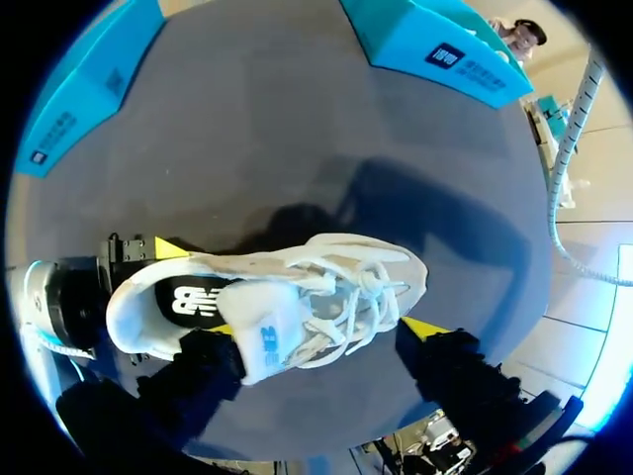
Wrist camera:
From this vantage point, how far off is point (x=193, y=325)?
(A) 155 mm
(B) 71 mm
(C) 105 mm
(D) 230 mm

(A)

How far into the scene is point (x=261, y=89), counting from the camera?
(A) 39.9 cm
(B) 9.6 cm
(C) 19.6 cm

(C)

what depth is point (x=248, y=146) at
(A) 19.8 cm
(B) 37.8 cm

(A)

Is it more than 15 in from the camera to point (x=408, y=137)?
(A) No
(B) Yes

(A)

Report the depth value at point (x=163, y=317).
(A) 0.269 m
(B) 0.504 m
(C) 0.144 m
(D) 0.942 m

(C)

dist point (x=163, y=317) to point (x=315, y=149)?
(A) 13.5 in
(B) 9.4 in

(B)

